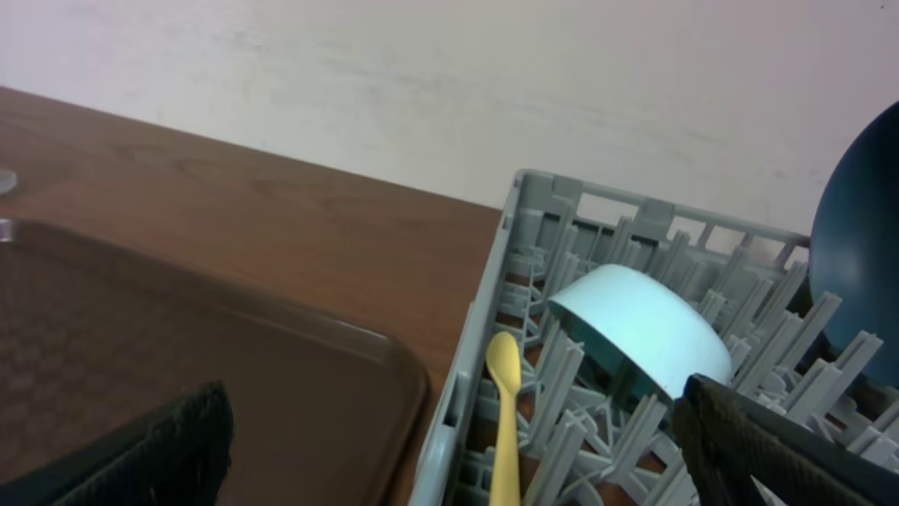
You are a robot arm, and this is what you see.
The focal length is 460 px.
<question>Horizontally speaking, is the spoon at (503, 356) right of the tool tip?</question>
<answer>Yep.</answer>
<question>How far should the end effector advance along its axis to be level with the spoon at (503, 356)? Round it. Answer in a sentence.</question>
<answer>Only counting the approach direction, the spoon at (503, 356) is forward of the fingertip plane by 8 inches.</answer>
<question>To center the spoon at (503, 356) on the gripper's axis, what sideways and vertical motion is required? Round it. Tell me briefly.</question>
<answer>Go 2 inches right and 5 inches down.</answer>
